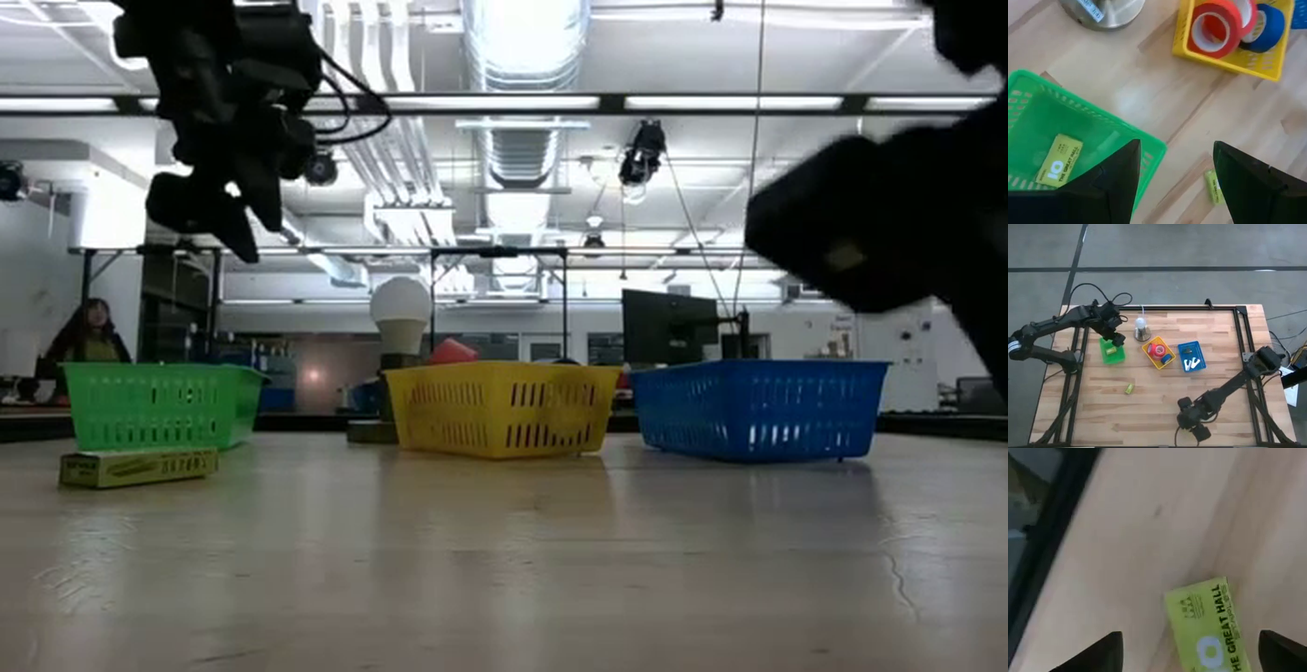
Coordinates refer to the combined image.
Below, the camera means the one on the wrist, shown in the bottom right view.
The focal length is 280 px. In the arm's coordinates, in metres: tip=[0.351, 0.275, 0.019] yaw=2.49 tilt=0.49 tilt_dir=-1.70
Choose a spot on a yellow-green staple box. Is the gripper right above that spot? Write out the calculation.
Yellow-green staple box: pixel (1211, 642)
Spot straight below the gripper: (1202, 645)
Gap right in the picture ≈ 0.004 m
Gap up in the picture ≈ 0.001 m
Picture right, in the arm's axes = (cos(yaw), sin(yaw)) = (cos(2.49), sin(2.49)) = (-0.795, 0.606)
Picture up, in the arm's axes = (-sin(yaw), cos(yaw)) = (-0.606, -0.795)
Move = gap right · picture right + gap up · picture up = 0.004 · (-0.795, 0.606) + 0.001 · (-0.606, -0.795) = (-0.004, 0.002) m
Goal = tip + move = (0.351, 0.275) + (-0.004, 0.002) = (0.347, 0.277) m
Length of the move = √((-0.004)² + 0.002²) = 0.004 m
Lined up (within 0.02 m)? 0.004 < 0.02, so yes
